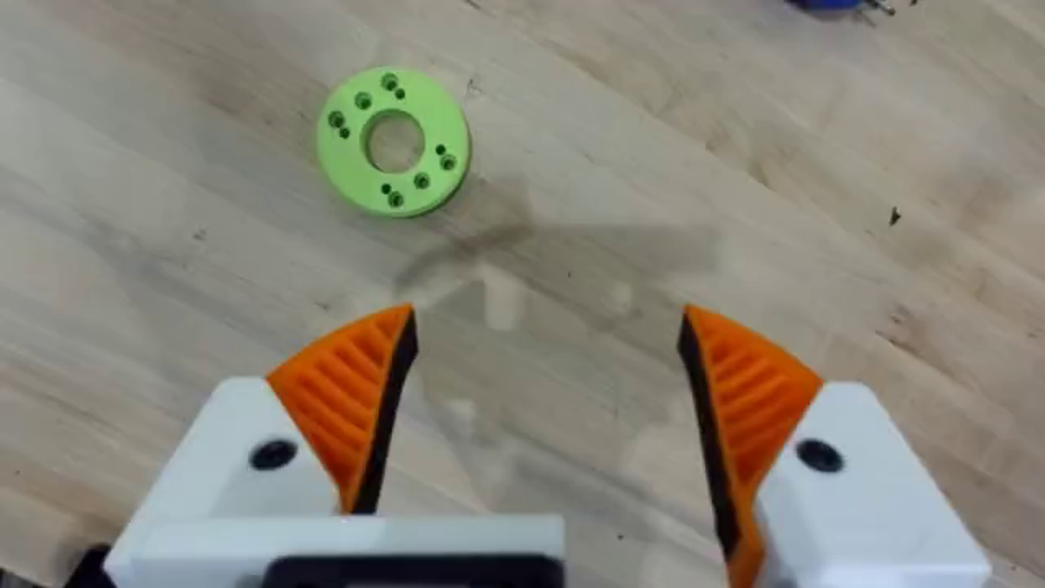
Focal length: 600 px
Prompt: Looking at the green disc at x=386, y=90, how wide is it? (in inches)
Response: 3.5in

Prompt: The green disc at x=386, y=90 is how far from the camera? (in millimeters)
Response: 351mm

